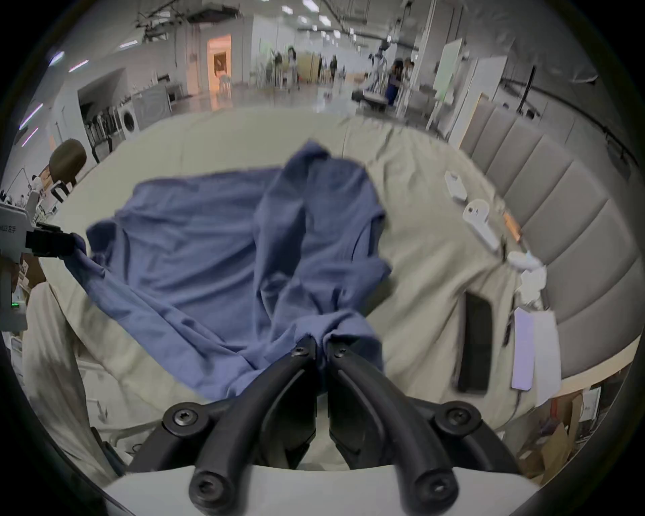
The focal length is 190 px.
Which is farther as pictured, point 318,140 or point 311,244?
point 318,140

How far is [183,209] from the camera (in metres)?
0.29

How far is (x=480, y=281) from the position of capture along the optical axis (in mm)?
268

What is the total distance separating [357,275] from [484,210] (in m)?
0.37

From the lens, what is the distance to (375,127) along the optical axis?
0.66 metres

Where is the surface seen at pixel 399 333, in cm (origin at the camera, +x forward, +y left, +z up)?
(21.1, -9.5, -9.2)

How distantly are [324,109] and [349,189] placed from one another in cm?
328.0

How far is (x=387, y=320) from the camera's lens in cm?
22.0

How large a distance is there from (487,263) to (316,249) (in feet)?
1.14

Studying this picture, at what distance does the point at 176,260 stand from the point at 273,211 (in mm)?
169

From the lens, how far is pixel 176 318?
178mm

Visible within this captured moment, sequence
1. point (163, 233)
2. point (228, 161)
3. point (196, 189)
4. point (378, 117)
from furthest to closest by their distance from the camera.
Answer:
1. point (378, 117)
2. point (228, 161)
3. point (196, 189)
4. point (163, 233)

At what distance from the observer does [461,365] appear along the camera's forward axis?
0.18 m

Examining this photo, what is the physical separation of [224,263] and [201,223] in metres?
0.10

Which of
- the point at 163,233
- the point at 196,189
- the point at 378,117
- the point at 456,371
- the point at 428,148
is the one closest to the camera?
the point at 456,371

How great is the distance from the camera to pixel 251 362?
0.16m

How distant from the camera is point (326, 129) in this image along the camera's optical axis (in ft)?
1.87

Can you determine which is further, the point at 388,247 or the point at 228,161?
the point at 228,161

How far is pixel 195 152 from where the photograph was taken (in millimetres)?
420

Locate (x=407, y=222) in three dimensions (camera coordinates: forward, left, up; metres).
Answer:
(0.329, -0.157, 0.067)

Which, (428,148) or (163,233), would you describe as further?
(428,148)

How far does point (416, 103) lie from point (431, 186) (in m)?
5.14

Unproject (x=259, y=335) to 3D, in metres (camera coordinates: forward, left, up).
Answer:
(0.190, 0.069, -0.085)
